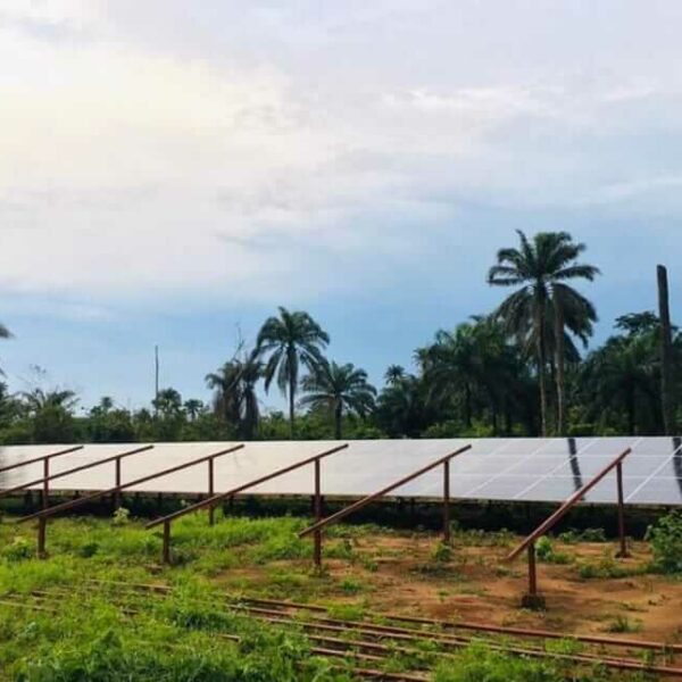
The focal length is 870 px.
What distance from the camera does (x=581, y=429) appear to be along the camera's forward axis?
42.4 m

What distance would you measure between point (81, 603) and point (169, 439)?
121 ft

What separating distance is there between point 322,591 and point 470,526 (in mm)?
6271

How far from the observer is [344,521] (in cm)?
1603

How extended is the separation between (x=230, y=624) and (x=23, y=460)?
17368 mm

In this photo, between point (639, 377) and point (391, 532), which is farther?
point (639, 377)

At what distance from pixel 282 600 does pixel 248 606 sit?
542 mm

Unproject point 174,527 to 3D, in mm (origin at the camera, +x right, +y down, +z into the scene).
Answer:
(-2733, 3069, 14219)

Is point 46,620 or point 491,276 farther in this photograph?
point 491,276

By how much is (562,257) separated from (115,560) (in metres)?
32.0

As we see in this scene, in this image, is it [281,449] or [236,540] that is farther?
[281,449]

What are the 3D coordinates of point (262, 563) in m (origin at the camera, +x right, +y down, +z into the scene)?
(-1.04, 2.91, 11.35)

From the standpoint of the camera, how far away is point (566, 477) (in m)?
13.9

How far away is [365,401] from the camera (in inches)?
1975

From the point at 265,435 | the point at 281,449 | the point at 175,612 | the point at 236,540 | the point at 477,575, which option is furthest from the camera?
the point at 265,435

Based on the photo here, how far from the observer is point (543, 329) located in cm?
3934

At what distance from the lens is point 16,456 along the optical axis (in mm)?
24359

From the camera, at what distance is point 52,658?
613 centimetres

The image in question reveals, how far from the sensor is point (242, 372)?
4538 centimetres

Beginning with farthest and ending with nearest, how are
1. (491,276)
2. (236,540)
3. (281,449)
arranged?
(491,276) → (281,449) → (236,540)

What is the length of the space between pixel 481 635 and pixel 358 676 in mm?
1383

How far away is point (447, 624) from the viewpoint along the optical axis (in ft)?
24.3

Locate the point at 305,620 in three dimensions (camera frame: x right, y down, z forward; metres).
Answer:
(-0.32, 2.46, 7.64)
